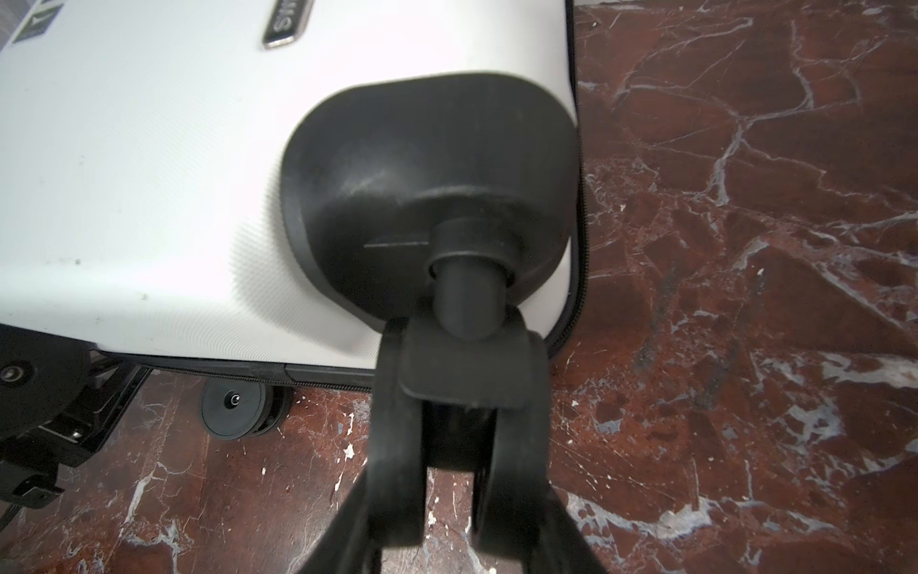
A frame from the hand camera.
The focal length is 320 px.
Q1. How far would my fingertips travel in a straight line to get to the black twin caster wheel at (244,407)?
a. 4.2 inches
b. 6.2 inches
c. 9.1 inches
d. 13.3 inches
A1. c

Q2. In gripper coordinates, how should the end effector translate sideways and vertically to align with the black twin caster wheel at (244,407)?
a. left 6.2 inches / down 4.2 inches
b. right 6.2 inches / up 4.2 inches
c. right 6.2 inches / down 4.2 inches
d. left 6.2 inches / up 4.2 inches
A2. a

